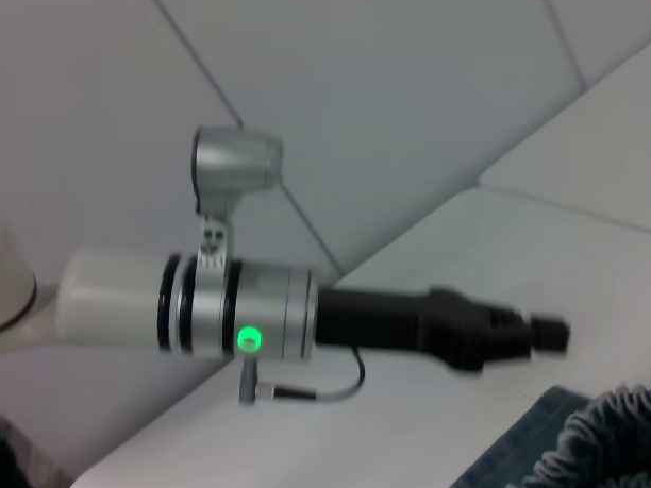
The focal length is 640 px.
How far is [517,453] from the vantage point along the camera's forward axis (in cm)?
41.8

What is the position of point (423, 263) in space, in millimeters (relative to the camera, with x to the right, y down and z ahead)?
(104, 20, 683)

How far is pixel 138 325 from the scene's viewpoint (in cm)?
38.7

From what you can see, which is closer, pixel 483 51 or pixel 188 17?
pixel 188 17

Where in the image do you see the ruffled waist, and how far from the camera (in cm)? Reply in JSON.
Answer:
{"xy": [608, 444], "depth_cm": 38.7}

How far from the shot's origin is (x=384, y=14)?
0.696 m

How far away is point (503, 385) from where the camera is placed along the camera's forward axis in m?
0.481

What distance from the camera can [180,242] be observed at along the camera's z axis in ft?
2.280

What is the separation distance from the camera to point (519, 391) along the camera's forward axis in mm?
467

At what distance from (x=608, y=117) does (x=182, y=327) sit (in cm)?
56.0

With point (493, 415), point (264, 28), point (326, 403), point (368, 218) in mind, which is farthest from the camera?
point (368, 218)

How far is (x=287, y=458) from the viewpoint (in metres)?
0.544

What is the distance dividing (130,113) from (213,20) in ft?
0.404

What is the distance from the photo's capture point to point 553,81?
0.785m

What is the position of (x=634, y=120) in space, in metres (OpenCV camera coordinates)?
(0.328, -0.131, 0.690)

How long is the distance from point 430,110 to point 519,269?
244mm

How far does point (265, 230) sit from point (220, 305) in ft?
1.111

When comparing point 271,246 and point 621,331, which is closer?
point 621,331
